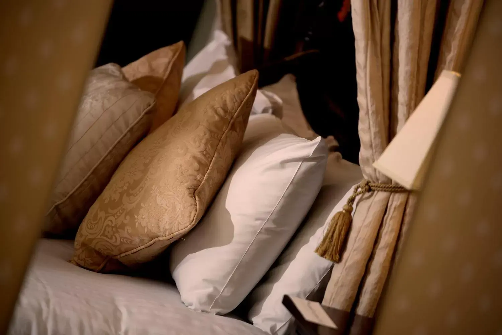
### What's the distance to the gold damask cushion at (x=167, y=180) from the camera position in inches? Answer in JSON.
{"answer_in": 45.5}

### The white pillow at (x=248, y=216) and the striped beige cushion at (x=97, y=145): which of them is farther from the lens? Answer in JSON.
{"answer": "striped beige cushion"}

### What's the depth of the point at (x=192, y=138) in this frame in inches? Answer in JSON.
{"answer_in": 47.3}

